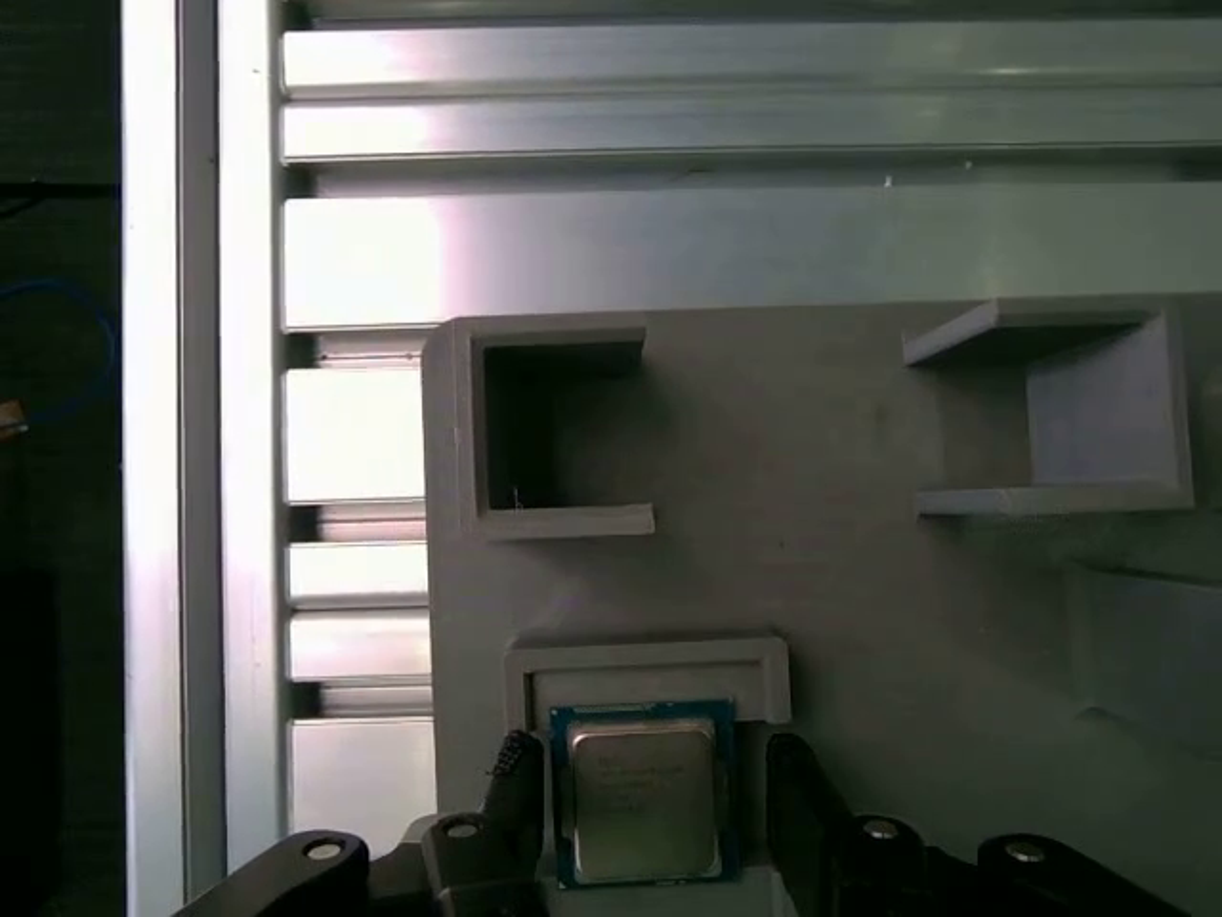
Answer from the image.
width of the grey moulded tray @ 1072,383 in scene ... 47mm
the grey moulded tray @ 1072,383 depth value ... 152mm
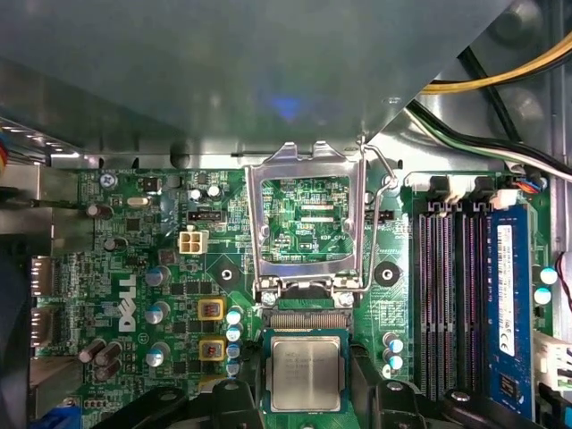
width of the small square silver-topped cpu @ 307,375 in scene ... 31mm
the small square silver-topped cpu @ 307,375 depth value ... 150mm
